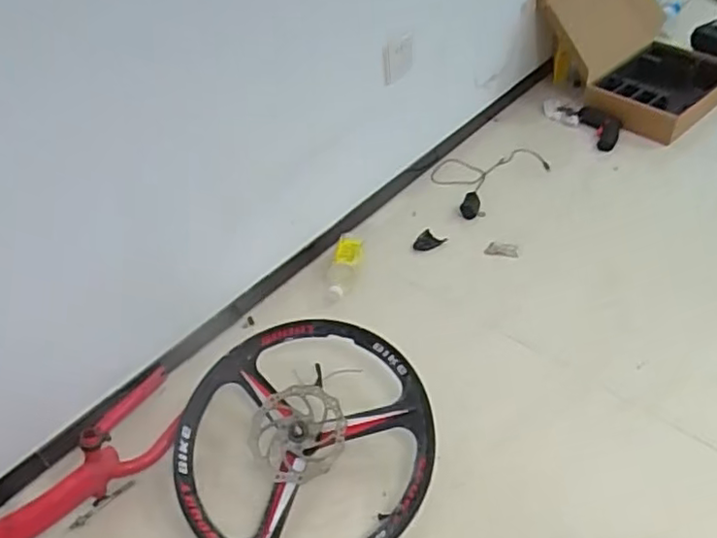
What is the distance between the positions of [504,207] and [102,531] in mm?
1067

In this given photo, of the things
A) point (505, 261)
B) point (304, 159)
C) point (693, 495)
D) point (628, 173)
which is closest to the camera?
point (693, 495)

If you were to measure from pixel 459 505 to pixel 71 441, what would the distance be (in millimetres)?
651

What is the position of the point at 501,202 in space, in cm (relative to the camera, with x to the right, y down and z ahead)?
(34.3, -16.0, 157.5)

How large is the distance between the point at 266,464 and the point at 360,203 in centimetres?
70.7

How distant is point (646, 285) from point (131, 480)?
1.044 metres

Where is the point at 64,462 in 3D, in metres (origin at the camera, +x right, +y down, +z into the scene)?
(-0.497, 0.327, 1.116)

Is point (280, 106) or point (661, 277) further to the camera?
point (661, 277)

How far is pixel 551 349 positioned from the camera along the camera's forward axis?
4.091 feet

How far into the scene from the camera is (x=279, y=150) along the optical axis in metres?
1.193

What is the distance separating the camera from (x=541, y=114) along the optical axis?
183.0 centimetres

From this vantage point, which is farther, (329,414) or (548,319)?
(548,319)

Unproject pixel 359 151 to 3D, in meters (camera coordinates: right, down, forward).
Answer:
(0.002, -0.269, 1.497)

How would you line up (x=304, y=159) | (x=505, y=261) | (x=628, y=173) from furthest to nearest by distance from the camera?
1. (x=628, y=173)
2. (x=505, y=261)
3. (x=304, y=159)

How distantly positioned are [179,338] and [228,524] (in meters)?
0.364

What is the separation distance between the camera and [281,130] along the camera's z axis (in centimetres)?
115.1

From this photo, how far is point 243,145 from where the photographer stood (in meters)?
1.077

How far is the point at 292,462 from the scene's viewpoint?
3.307ft

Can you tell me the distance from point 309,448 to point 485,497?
0.280m

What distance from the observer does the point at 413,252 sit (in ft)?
4.749

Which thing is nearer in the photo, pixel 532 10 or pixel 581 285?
pixel 581 285

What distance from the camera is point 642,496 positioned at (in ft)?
3.234

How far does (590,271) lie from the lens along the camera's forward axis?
1.379 meters
